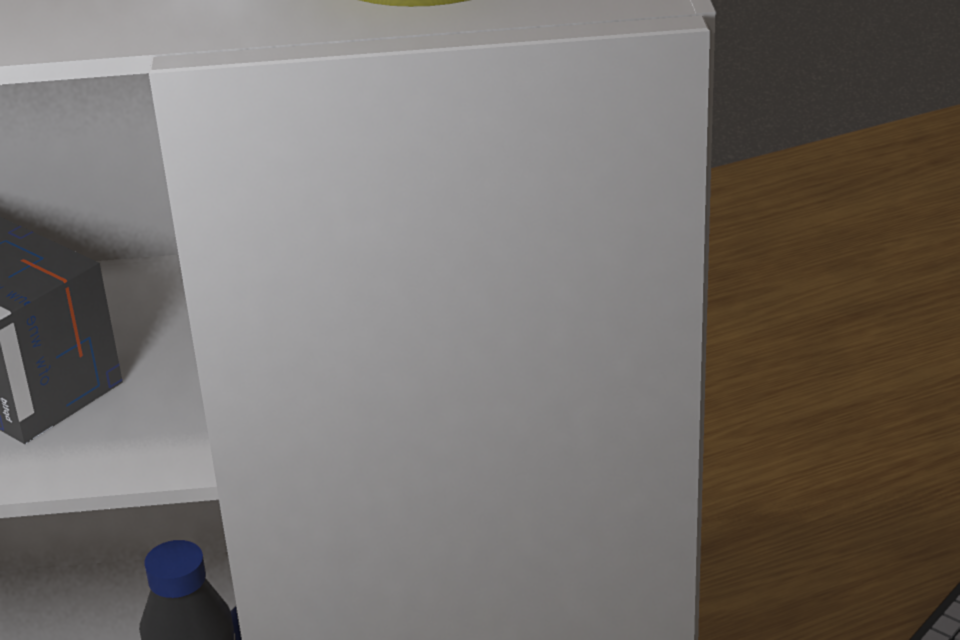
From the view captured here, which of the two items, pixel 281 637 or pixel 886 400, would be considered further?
pixel 886 400

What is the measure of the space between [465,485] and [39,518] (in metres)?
0.391

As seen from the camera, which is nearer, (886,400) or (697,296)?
(697,296)

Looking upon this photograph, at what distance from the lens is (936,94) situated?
3.597 metres

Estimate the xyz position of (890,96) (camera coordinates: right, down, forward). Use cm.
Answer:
(81.6, -44.4, 359.9)

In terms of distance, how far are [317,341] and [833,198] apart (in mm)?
1234

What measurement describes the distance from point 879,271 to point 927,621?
0.518 meters

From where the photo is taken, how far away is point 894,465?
1.558 metres

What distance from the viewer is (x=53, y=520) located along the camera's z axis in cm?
112.9

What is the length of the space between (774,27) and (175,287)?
305.8 cm

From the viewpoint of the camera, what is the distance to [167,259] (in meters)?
1.025

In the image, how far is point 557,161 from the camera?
0.753m

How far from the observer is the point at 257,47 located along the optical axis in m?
0.731

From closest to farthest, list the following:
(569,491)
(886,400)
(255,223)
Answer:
(255,223) → (569,491) → (886,400)

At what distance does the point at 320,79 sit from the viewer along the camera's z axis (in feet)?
2.376

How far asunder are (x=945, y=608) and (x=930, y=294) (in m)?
0.464

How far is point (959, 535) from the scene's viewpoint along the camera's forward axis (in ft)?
4.854

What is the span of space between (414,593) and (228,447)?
125 mm

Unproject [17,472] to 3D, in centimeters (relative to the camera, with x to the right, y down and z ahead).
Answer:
(-22.2, 7.3, 86.9)

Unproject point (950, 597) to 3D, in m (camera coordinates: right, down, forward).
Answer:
(0.364, 0.214, 1.400)

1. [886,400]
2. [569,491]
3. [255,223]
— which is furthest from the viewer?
[886,400]

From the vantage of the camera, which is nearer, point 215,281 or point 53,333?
point 215,281

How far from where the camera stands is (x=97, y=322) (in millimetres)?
898
